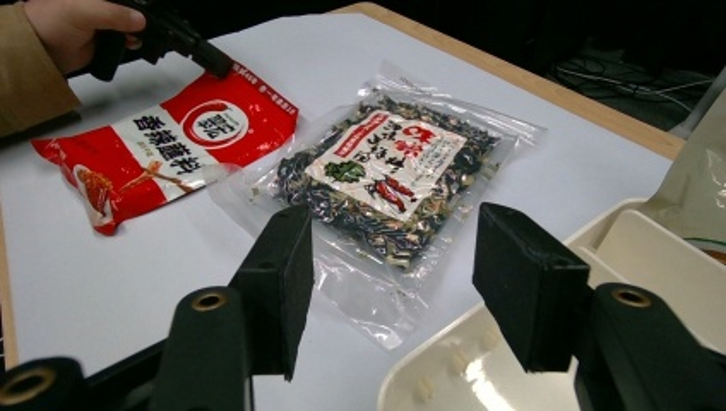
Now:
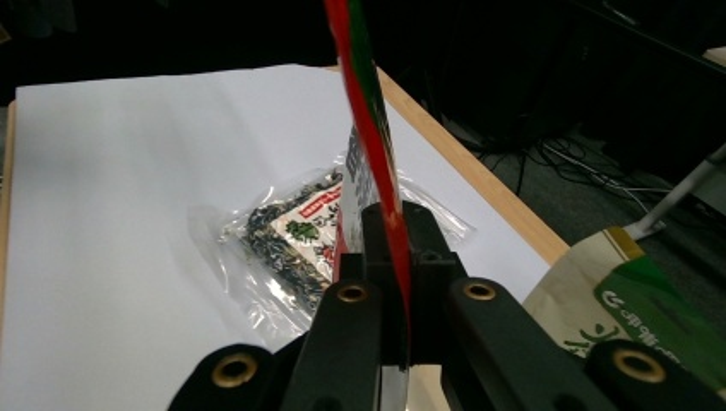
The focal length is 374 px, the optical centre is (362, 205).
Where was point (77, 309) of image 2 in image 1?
[102, 314]
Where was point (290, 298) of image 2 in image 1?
[353, 247]
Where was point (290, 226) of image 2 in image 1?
[328, 169]
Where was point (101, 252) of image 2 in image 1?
[117, 247]
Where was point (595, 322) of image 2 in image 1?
out of view
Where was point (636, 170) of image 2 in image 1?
[664, 70]
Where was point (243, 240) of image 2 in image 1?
[278, 197]
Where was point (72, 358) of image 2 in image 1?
hidden
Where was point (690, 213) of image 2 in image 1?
out of view
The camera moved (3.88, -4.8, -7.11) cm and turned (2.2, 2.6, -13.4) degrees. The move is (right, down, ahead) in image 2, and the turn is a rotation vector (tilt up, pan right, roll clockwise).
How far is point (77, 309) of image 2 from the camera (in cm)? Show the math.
In image 1: (102, 314)
Lens distortion: small
With the camera's turn undone = (102, 314) rotated by (-2.2, -2.6, 13.4) degrees = (53, 265)
Shift in y = 265 − 309 = -44 px
Pixels from centre = 265 − 205 = 60 px
Depth = (focal length × move down − pixels from centre × move ahead) ÷ shift = (374 × (-4.8) − 60 × (-7.11)) ÷ (-44) = (-1795.2 − (-426.6)) ÷ (-44) = -1368.6 ÷ (-44) = 31.1 cm
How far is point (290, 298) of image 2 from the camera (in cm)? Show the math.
In image 1: (353, 247)
Lens distortion: small
With the camera's turn undone = (353, 247) rotated by (-2.2, -2.6, 13.4) degrees = (325, 256)
Shift in y = 256 − 298 = -42 px
Pixels from centre = 256 − 205 = 51 px
Depth = (focal length × move down − pixels from centre × move ahead) ÷ shift = (374 × (-4.8) − 51 × (-7.11)) ÷ (-42) = (-1795.2 − (-362.61)) ÷ (-42) = -1432.59 ÷ (-42) = 34.1 cm
